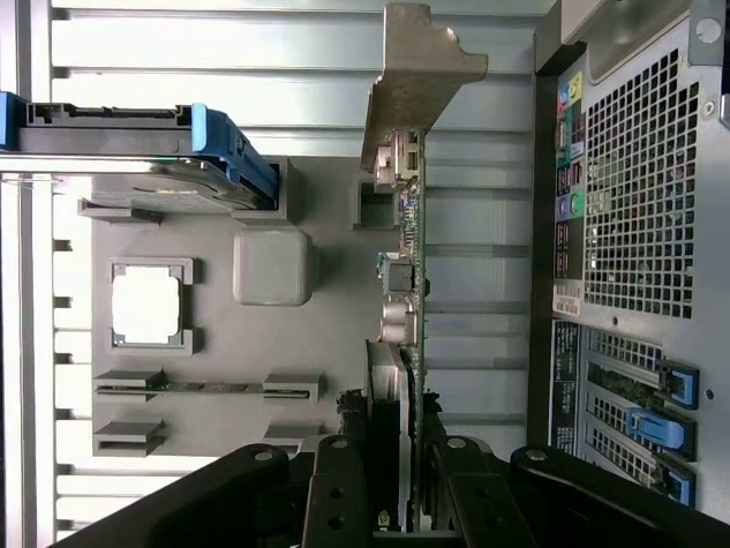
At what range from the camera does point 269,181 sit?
0.254m

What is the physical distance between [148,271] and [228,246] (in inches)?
2.11

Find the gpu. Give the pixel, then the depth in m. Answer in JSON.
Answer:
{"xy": [408, 285], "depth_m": 0.150}

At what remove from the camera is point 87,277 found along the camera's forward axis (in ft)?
1.036

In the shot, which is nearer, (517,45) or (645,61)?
(645,61)

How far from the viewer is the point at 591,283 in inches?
9.90

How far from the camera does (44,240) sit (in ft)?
1.032

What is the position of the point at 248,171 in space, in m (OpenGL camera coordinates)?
(-0.053, 0.047, -0.206)

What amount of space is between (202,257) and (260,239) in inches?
6.13

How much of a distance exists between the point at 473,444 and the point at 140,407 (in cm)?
27.2

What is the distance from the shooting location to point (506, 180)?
12.28 inches

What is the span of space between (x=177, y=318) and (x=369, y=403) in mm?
202

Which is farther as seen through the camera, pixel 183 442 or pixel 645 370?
pixel 183 442

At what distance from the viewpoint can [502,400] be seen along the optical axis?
12.41 inches

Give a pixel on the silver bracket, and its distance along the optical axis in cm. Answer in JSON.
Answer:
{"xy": [415, 66], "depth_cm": 10.7}

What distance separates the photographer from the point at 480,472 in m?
0.095

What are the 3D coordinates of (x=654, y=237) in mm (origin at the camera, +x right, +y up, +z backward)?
(126, 16, -197)

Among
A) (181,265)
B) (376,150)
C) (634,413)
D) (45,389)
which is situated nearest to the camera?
(376,150)

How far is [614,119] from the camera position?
23.2cm
